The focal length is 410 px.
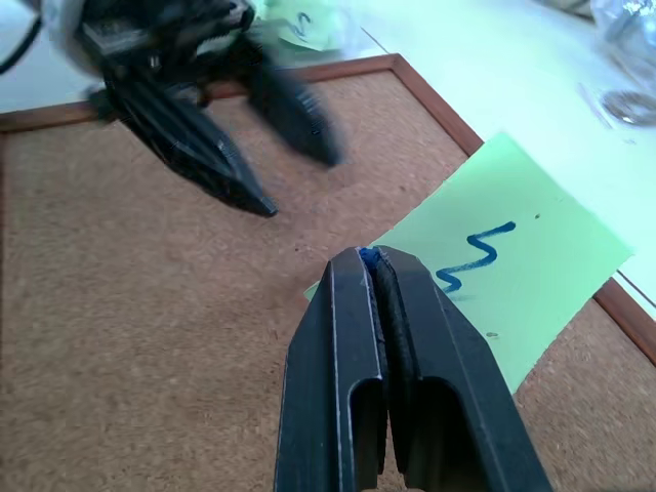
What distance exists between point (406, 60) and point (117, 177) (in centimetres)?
22.8

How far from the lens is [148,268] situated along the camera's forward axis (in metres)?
0.19

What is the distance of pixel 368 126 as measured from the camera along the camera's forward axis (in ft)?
0.90

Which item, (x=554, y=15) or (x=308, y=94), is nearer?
(x=308, y=94)

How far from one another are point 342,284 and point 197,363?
0.12m

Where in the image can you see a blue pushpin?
(361, 253)

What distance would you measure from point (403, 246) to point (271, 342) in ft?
0.27

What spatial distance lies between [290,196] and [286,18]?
7.31 inches

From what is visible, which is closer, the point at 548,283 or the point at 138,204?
the point at 548,283

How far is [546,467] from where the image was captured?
155mm

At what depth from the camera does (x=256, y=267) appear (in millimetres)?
199

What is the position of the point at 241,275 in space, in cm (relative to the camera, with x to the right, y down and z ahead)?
(-3.9, 1.4, 19.5)

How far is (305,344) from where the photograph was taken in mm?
66

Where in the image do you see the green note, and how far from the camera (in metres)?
(510, 268), 0.118 metres

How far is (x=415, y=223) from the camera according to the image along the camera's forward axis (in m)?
0.13

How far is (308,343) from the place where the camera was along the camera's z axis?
0.215ft

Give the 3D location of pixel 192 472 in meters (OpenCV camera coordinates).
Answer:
(-0.047, 0.081, 0.144)

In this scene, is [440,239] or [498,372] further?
[440,239]

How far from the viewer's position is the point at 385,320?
0.238ft
